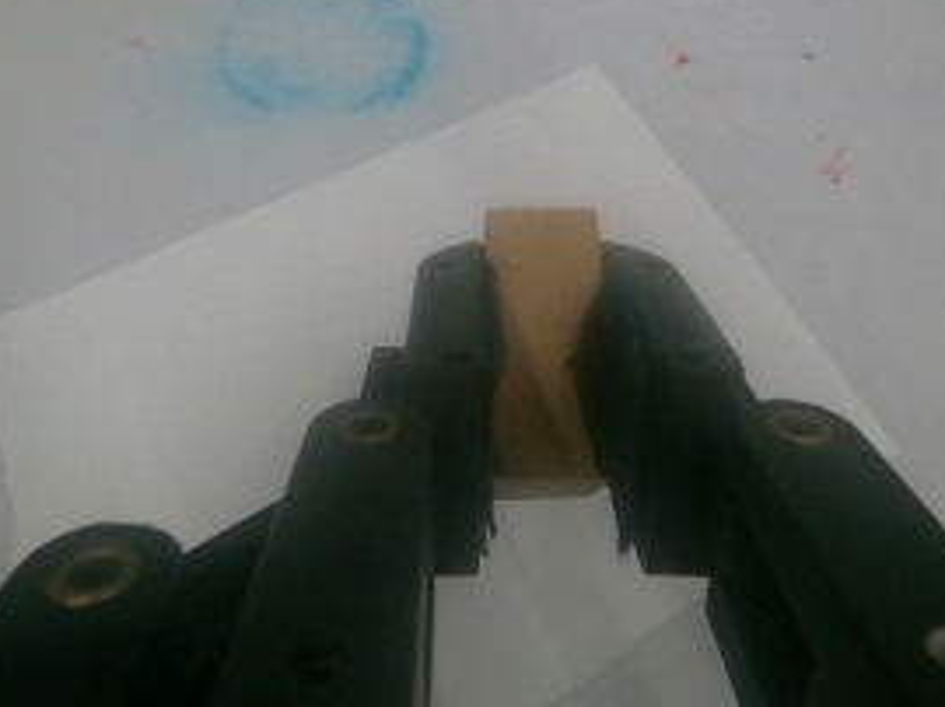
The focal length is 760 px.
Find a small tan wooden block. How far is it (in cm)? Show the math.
Pixel: (544, 253)
Edges: (544, 211), (544, 495)
Apparent span = 495 − 211 = 284 px
Actual span ≈ 3.8 cm
Depth = focal length × actual span ÷ apparent span = 760 × 3.8 ÷ 284 = 10.2 cm
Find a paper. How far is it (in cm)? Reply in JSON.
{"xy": [166, 372], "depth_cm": 14.0}
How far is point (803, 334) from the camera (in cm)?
15.2
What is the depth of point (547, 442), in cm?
9.5
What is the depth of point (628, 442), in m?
0.082
